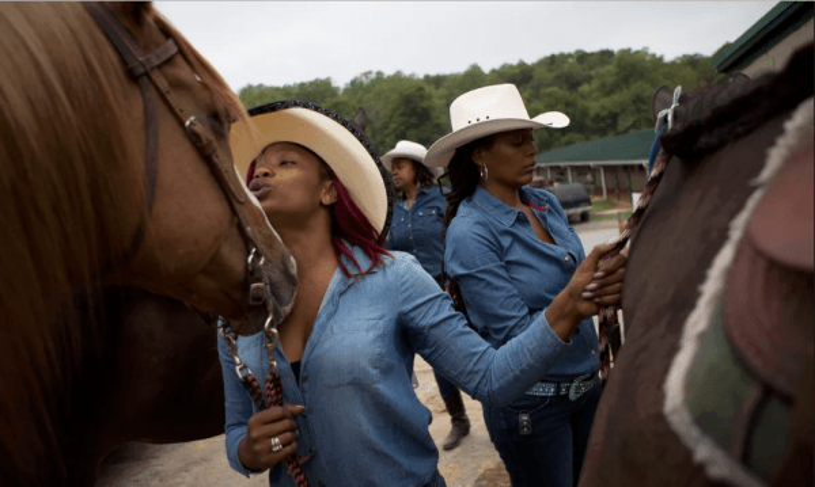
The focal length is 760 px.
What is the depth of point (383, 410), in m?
1.566
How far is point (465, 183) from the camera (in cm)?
216.8
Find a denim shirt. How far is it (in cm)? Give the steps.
Position in the image: (518, 271)
Opposite edges: (473, 193), (576, 375)
Size in pixels = √((576 − 473)² + (375 − 193)²) = 209 px
True size ≈ 53.4 cm
Distance = focal length × true size / size in pixels = 760 × 53.4 / 209 = 194.2 cm
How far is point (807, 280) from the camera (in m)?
0.887
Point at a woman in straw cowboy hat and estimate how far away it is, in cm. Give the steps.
Position in the image: (425, 248)
Opposite edges: (404, 140), (458, 444)
Size in pixels = √((458 − 404)² + (444 − 140)²) = 309 px
True size ≈ 157.6 cm
Distance = focal length × true size / size in pixels = 760 × 157.6 / 309 = 387.6 cm
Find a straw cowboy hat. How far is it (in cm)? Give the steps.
Position in the image: (322, 144)
Opposite edges: (249, 114), (393, 190)
Size in pixels = √((393 − 249)² + (190 − 114)²) = 163 px
True size ≈ 37.4 cm
Distance = focal length × true size / size in pixels = 760 × 37.4 / 163 = 174.4 cm
